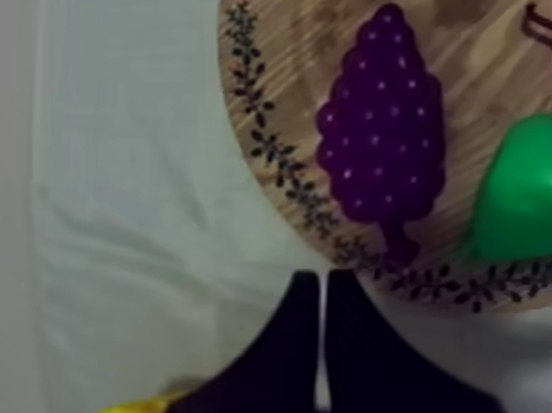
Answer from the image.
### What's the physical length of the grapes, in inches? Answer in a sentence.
It's 4.7 in long.

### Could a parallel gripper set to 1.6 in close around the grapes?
no

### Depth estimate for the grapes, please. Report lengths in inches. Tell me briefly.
10.5 in from the camera.

